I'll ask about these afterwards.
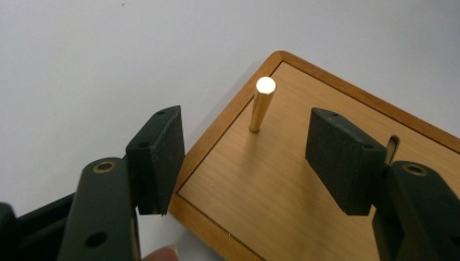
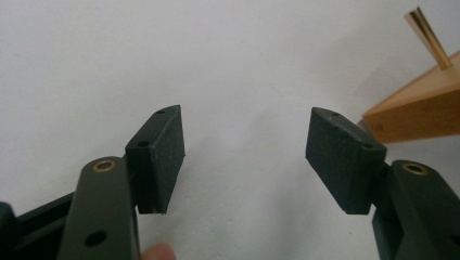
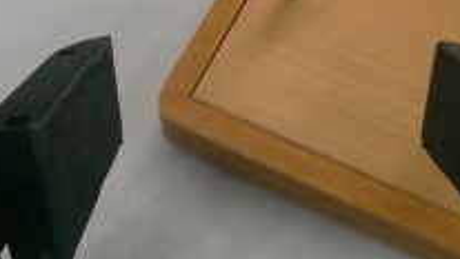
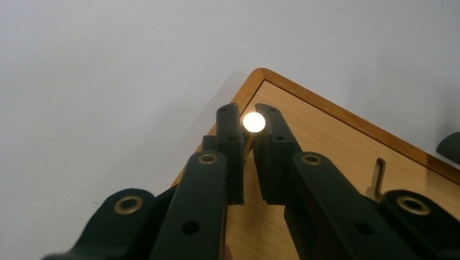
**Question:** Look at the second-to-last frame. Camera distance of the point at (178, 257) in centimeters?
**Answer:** Approximately 13.9 centimeters.

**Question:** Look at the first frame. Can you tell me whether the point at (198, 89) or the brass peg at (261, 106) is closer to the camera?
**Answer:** The brass peg at (261, 106).

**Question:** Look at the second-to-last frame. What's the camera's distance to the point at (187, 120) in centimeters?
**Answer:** Approximately 13.6 centimeters.

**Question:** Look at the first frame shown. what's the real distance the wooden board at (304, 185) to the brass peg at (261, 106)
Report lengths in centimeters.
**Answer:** Approximately 5.3 centimeters.

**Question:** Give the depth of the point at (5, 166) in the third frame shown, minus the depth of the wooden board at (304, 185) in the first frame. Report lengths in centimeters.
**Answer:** -5.7 centimeters.

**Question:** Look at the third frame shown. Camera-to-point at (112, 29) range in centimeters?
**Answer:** Approximately 16.9 centimeters.

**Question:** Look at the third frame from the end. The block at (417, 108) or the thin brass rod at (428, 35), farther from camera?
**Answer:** The thin brass rod.

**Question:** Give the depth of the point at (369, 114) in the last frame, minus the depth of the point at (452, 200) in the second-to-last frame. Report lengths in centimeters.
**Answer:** 4.7 centimeters.

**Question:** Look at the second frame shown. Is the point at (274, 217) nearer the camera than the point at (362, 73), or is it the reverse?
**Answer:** The point at (274, 217).

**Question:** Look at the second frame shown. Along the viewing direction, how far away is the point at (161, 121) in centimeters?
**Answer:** Approximately 8.0 centimeters.

